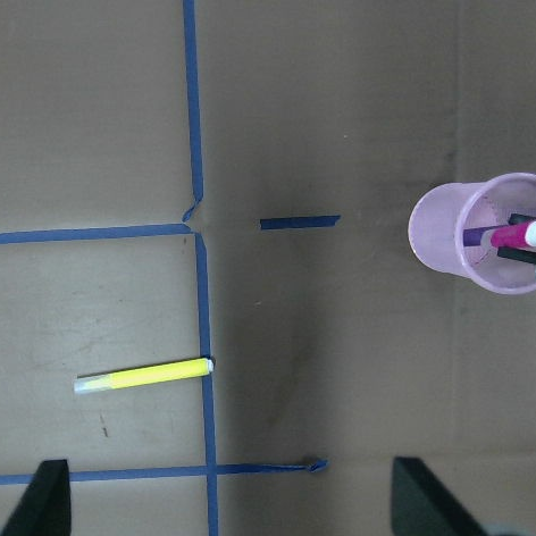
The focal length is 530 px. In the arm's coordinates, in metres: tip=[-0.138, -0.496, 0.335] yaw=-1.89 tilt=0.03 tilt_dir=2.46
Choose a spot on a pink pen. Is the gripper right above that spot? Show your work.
Pink pen: pixel (534, 233)
Spot straight below the gripper: (209, 288)
Gap right in the picture ≈ 0.209 m
Gap up in the picture ≈ 0.058 m
Picture right, in the arm's axes = (cos(yaw), sin(yaw)) = (cos(-1.89), sin(-1.89)) = (-0.314, -0.949)
Picture up, in the arm's axes = (-sin(yaw), cos(yaw)) = (0.949, -0.314)
Move = gap right × picture right + gap up × picture up = 0.209 × (-0.314, -0.949) + 0.058 × (0.949, -0.314) = (-0.011, -0.217) m
Goal = tip + move = (-0.138, -0.496) + (-0.011, -0.217) = (-0.149, -0.713) m
Distance to move = √((-0.011)² + (-0.217)²) = 0.217 m
Lined up (within 0.02 m)? 0.217 ≥ 0.02, so no
